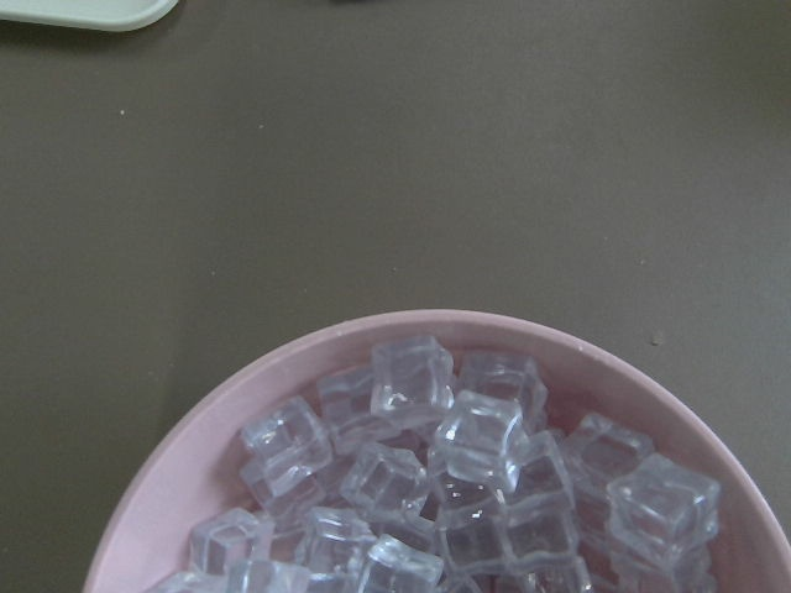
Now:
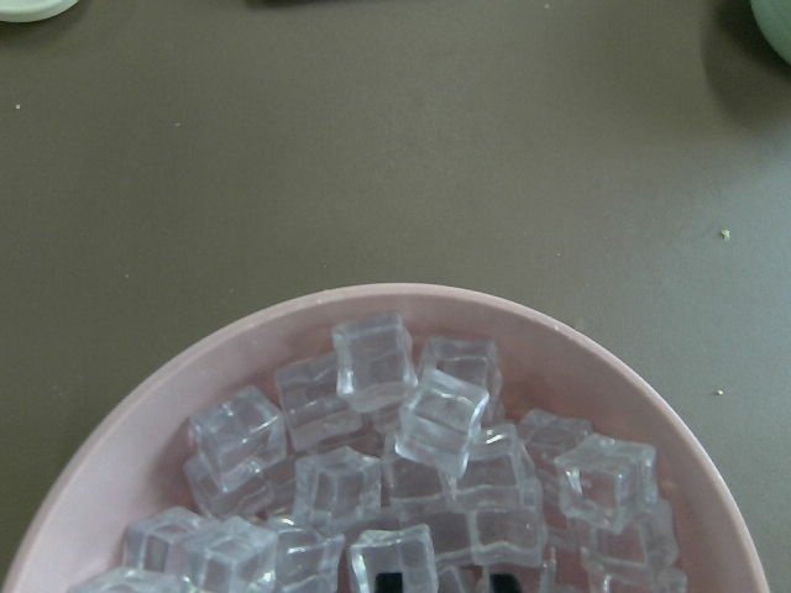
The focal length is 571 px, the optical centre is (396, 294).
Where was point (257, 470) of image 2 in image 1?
[308, 472]
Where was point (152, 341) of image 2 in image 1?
[231, 334]
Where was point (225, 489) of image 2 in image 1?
[276, 494]
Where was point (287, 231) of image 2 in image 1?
[357, 232]
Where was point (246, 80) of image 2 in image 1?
[325, 80]
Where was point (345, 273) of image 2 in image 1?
[411, 275]
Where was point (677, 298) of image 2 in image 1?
[779, 314]
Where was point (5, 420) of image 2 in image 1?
[108, 398]
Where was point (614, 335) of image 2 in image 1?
[698, 352]
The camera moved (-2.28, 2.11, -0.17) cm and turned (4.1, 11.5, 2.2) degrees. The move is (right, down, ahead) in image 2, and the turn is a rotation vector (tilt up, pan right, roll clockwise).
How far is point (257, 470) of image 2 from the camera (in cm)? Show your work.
Same point in image 1: (308, 472)
Lens distortion: small
Corrected for the turn = (308, 472) rotated by (-4.1, -11.5, -2.2) degrees = (190, 535)
Shift in x = 190 - 257 = -67 px
Pixels from centre = 190 - 396 = -206 px
Depth = (focal length * move right - pixels from centre * move ahead) / shift = (571 * (-2.28) - (-206) * (-0.17)) / (-67) = (-1301.88 - 35.02) / (-67) = -1336.9 / (-67) = 20.0 cm
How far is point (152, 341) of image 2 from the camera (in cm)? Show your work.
Same point in image 1: (231, 334)
Lens distortion: small
Corrected for the turn = (231, 334) rotated by (-4.1, -11.5, -2.2) degrees = (98, 390)
Shift in x = 98 - 152 = -54 px
Pixels from centre = 98 - 396 = -298 px
Depth = (focal length * move right - pixels from centre * move ahead) / shift = (571 * (-2.28) - (-298) * (-0.17)) / (-54) = (-1301.88 - 50.66) / (-54) = -1352.54 / (-54) = 25.0 cm
